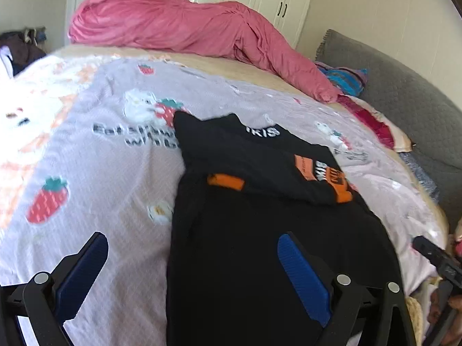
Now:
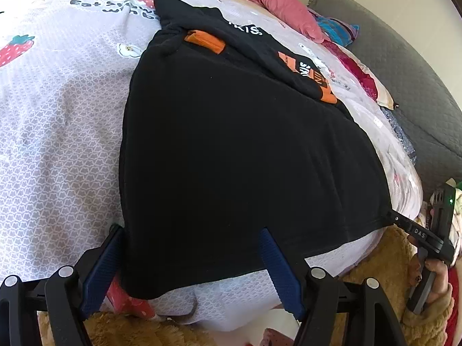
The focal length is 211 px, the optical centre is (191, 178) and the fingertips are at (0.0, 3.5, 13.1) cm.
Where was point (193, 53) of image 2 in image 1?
[216, 205]
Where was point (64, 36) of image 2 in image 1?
[96, 187]
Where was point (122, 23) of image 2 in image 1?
[147, 169]
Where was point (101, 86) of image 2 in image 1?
[142, 270]
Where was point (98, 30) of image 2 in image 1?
[126, 180]
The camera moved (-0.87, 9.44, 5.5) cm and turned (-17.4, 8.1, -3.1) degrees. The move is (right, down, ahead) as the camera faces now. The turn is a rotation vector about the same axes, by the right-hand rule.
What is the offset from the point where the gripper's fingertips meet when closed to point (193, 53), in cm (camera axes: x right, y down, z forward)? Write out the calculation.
In image 1: (216, 205)
Lens distortion: too large to triangulate
Depth ≈ 18.8 cm
Right of the camera ≈ 0.1 cm
Down from the camera ≈ -12.7 cm
Offset = (right, down, depth) − fingertips = (0.1, -12.7, 18.8) − (0.0, 3.5, 13.1) = (0.1, -16.2, 5.7) cm
Between the fingers? no
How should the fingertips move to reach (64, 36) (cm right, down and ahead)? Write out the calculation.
In image 1: (96, 187)
Lens distortion: too large to triangulate
Depth ≈ 16.3 cm
Right of the camera ≈ -14.2 cm
Down from the camera ≈ -15.9 cm
Offset = (right, down, depth) − fingertips = (-14.2, -15.9, 16.3) − (0.0, 3.5, 13.1) = (-14.2, -19.4, 3.2) cm
Between the fingers? no
